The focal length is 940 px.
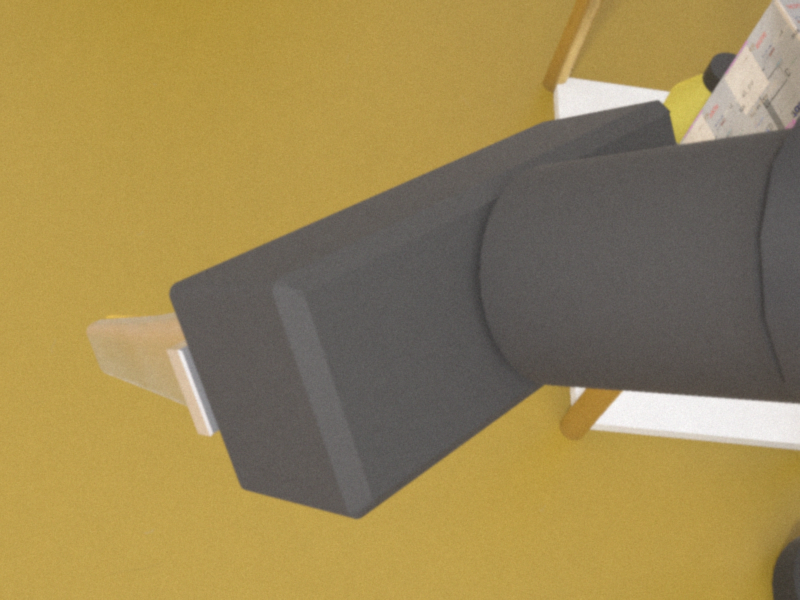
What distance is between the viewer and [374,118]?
74.2 centimetres

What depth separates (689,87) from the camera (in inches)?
25.37

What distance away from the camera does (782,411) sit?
2.154ft

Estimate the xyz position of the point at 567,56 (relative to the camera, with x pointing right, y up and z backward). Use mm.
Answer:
(133, 193, -749)

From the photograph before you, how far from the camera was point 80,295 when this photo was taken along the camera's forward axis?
0.628m

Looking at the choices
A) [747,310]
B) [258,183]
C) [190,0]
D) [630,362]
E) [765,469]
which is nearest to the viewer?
[747,310]

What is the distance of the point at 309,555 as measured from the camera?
567 mm

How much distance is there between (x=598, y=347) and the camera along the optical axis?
16.8 centimetres

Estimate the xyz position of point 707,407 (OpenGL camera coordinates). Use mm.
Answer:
(211, -74, -649)

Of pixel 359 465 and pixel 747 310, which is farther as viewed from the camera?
pixel 359 465

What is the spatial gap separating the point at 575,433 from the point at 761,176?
49.3 cm

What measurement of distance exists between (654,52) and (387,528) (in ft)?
1.613

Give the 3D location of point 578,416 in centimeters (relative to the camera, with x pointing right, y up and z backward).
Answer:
(11.4, -7.5, -60.5)

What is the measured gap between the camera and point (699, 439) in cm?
64.6

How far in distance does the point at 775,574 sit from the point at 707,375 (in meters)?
0.508

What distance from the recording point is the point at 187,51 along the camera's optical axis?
2.446ft

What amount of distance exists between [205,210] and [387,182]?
0.137 metres

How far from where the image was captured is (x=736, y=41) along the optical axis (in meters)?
0.852

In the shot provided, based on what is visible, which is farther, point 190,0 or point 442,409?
point 190,0

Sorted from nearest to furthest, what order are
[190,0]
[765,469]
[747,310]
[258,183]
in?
[747,310] < [765,469] < [258,183] < [190,0]

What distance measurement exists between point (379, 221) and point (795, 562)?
49.9 centimetres

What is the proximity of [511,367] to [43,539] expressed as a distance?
441 mm

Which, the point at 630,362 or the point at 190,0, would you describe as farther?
the point at 190,0
